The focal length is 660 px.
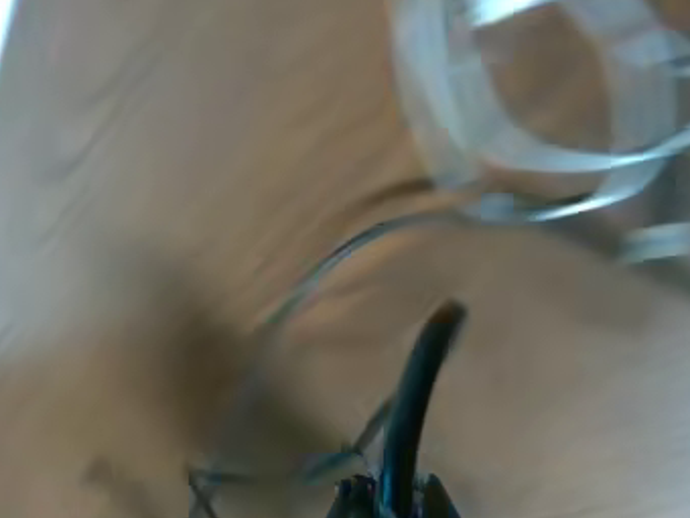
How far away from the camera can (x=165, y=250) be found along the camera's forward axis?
1.479 ft

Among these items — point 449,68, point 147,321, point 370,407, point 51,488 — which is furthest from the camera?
point 51,488

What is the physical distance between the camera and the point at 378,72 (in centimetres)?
29.7

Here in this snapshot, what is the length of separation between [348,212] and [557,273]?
112 mm

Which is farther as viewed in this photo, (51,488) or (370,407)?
(51,488)

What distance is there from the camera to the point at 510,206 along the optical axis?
0.268m

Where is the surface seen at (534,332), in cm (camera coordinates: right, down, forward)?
(8.0, 3.1, 27.4)

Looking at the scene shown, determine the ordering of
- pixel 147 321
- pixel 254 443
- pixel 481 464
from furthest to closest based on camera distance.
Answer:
pixel 147 321 > pixel 254 443 > pixel 481 464

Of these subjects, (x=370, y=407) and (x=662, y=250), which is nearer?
(x=662, y=250)

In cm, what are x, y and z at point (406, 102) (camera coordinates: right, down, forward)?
(2.7, -6.8, 29.1)

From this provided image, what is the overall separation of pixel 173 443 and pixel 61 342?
0.547ft

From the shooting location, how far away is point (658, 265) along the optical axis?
0.763 ft

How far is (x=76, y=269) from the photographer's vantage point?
546 millimetres

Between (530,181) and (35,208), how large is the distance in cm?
45.2

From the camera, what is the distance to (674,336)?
0.769 ft

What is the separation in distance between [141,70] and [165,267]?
12.7 cm

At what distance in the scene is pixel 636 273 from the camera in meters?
0.239

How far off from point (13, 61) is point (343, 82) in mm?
341

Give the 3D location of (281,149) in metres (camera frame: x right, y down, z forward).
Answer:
(-0.033, -0.057, 0.351)

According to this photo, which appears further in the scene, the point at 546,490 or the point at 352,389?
the point at 352,389

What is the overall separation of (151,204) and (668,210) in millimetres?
329

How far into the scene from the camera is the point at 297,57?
1.078 ft

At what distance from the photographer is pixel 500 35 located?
0.254 m
